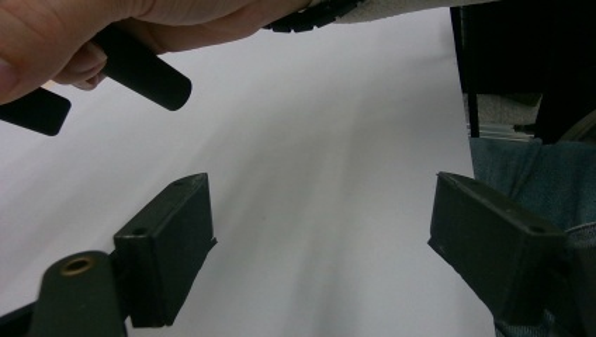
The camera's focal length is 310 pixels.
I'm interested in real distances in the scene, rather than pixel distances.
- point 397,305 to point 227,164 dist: 173mm
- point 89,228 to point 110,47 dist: 146mm
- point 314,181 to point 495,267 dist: 178mm
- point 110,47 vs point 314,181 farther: point 314,181
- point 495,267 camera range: 73mm
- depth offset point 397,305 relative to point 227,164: -96mm
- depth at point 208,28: 165mm
